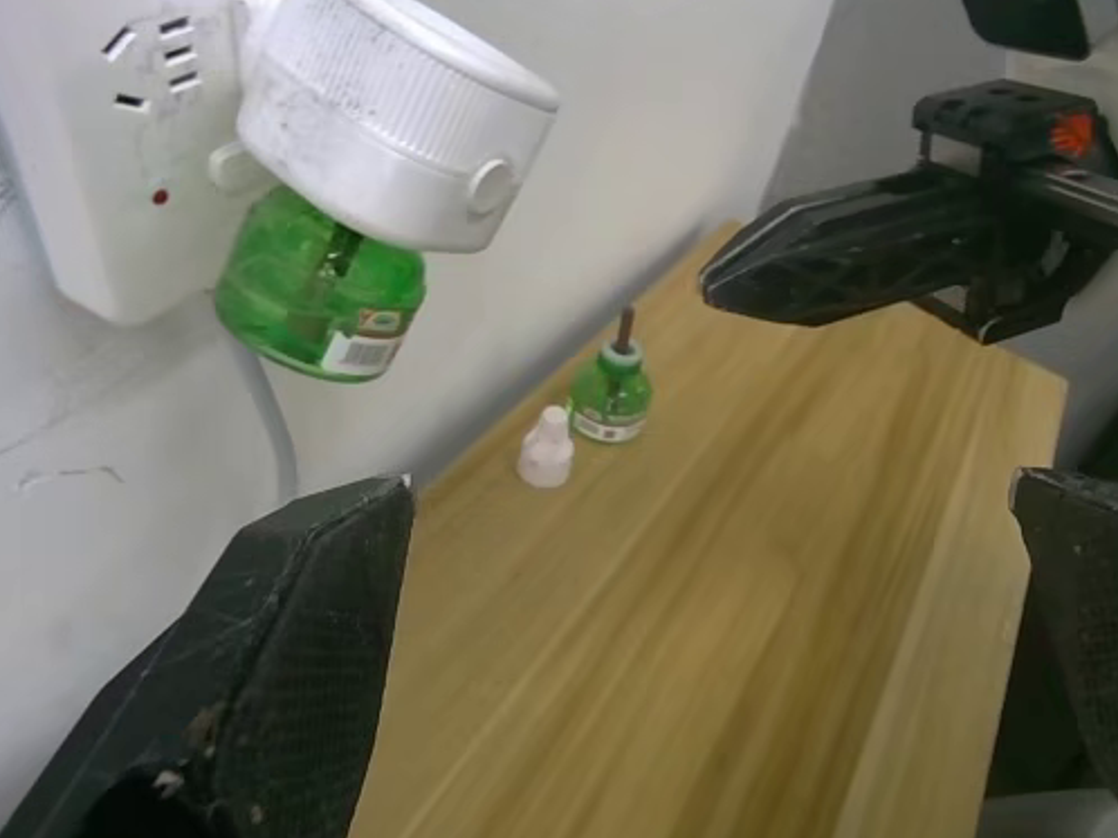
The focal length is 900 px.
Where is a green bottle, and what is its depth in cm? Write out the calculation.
Pixel: (324, 299)
Opposite edges: (235, 252), (402, 335)
Size in pixels = √((402 - 235)² + (335 - 252)²) = 186 px
Physical size ≈ 3.9 cm
Depth = focal length × physical size / size in pixels = 900 × 3.9 / 186 = 18.9 cm
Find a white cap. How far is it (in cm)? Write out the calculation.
Pixel: (548, 450)
Opposite edges: (540, 485), (559, 407)
Size in pixels = √((559 - 540)² + (485 - 407)²) = 80 px
Physical size ≈ 3.9 cm
Depth = focal length × physical size / size in pixels = 900 × 3.9 / 80 = 43.9 cm
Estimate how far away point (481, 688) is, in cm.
34.0
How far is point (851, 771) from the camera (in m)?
0.35
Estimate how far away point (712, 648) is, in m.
0.38
